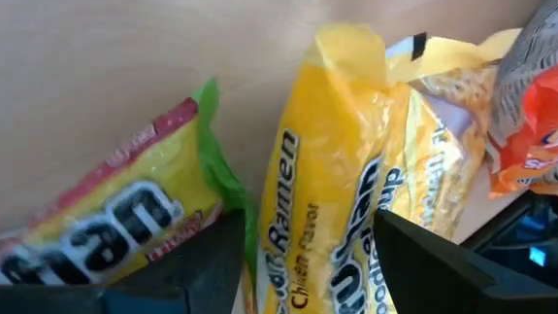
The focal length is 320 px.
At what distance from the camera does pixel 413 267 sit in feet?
0.26

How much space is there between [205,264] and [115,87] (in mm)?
58

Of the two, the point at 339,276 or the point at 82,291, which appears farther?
the point at 339,276

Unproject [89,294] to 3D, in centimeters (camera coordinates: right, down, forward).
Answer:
(-2.1, 1.5, 3.4)

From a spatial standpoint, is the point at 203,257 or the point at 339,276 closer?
the point at 203,257

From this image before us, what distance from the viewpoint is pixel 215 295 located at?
2.88 inches

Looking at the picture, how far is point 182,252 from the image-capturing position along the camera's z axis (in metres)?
0.07

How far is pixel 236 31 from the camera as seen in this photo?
0.10 metres

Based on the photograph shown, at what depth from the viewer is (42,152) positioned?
0.09 m

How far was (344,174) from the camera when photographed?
0.08m

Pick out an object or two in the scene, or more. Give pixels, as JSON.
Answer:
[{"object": "green-edged packet", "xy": [112, 222]}]

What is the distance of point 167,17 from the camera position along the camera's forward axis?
90mm

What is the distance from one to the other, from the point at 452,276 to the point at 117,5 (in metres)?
0.10

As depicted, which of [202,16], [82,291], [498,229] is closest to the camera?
[82,291]

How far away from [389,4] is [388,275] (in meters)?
0.10

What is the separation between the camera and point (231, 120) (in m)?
0.11

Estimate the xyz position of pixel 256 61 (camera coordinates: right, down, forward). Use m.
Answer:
(-0.008, -0.032, 0.108)
